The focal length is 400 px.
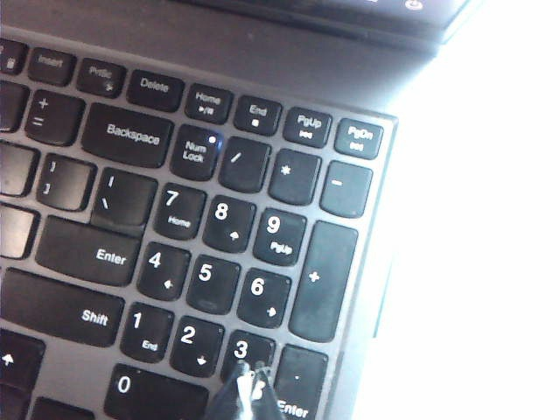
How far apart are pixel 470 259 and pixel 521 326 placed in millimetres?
27

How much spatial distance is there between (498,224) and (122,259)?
0.122 meters

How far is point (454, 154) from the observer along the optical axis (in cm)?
13.6

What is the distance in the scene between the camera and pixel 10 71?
12.7 cm

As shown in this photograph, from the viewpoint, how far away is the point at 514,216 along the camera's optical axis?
0.441 feet

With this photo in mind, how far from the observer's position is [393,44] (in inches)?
4.66

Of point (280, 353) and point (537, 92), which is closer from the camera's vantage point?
point (280, 353)

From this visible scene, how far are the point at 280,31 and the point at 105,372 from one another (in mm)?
116

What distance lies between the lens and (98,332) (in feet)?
0.395

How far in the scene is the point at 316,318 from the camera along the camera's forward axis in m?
0.117

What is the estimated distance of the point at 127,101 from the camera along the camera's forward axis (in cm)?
12.5

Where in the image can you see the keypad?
[227, 263]

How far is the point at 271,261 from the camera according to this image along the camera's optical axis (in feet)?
0.389

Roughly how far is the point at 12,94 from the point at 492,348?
0.573 feet

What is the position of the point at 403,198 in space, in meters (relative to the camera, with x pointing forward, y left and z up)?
(0.118, -0.035, 0.003)

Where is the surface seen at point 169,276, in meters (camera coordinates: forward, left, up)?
(0.120, 0.035, -0.021)
